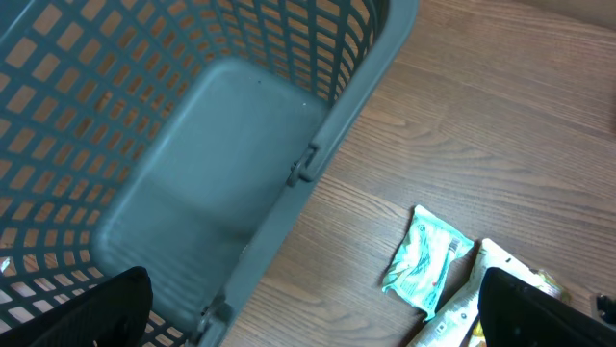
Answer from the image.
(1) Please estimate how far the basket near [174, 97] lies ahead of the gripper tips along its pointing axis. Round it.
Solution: about 0.38 m
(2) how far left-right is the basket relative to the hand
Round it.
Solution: left by 0.20 m
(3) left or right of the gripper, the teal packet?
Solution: right
